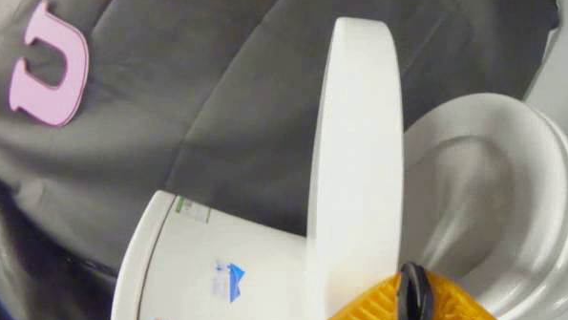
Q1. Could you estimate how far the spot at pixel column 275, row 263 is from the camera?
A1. ~0.511 metres

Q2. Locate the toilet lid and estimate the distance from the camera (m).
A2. column 356, row 160, 0.135 metres

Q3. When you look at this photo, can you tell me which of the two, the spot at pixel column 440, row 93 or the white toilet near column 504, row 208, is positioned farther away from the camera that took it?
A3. the spot at pixel column 440, row 93

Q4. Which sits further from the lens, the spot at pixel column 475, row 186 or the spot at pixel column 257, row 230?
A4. the spot at pixel column 257, row 230

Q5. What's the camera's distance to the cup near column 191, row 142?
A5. no cup visible

